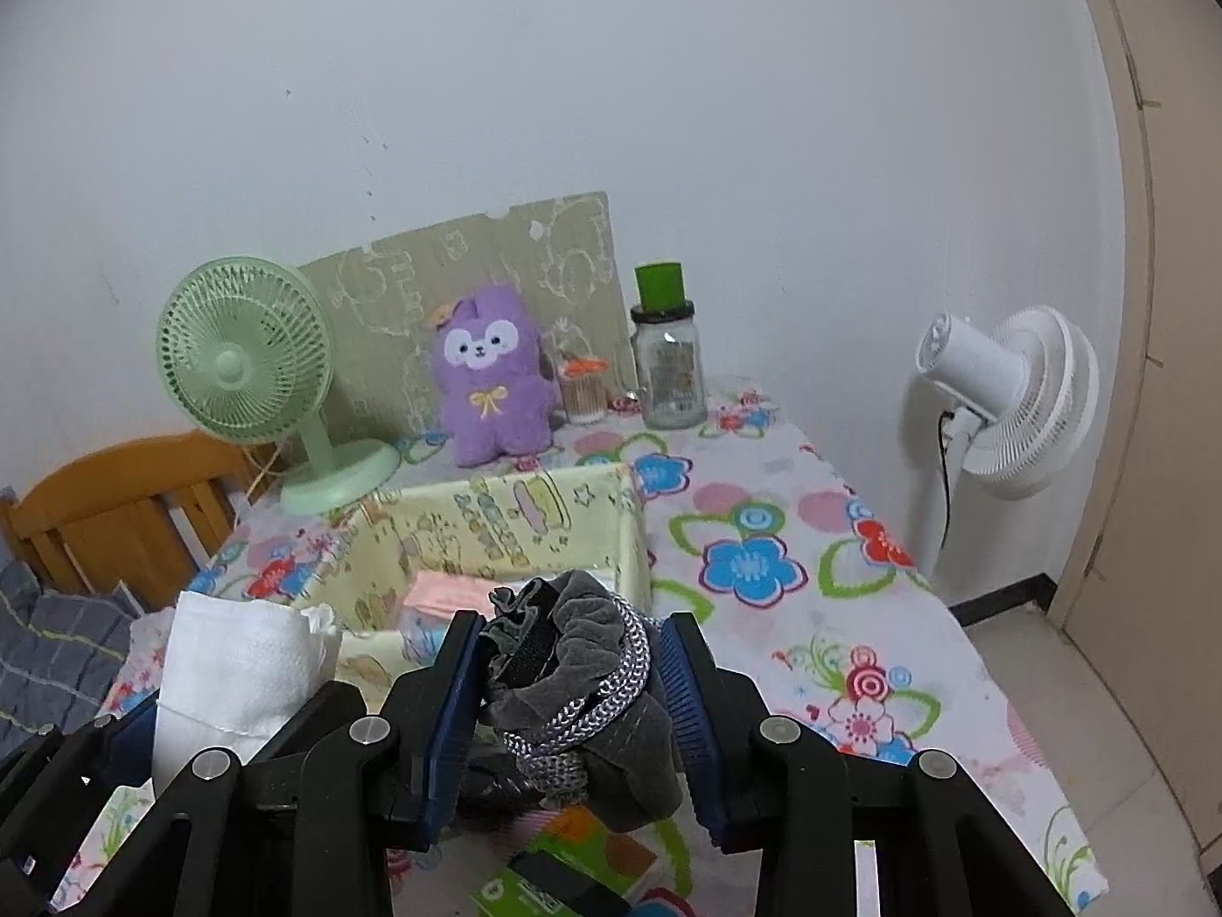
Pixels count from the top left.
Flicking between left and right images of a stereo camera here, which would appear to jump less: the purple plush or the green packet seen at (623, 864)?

the purple plush

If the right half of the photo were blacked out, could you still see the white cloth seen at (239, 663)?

yes

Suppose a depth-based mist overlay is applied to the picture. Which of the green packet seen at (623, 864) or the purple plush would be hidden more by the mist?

the purple plush

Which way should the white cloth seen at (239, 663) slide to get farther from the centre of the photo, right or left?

left

